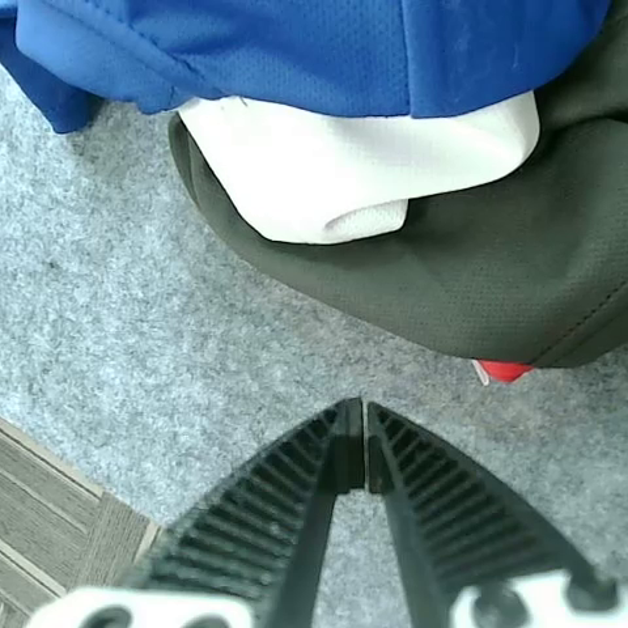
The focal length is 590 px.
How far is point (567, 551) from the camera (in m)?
0.08
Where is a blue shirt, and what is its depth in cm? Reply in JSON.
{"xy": [373, 51], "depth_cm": 12.0}
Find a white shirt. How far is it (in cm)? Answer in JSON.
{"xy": [360, 172], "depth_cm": 15.2}
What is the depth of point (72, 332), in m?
0.26
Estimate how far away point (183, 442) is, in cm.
24.3
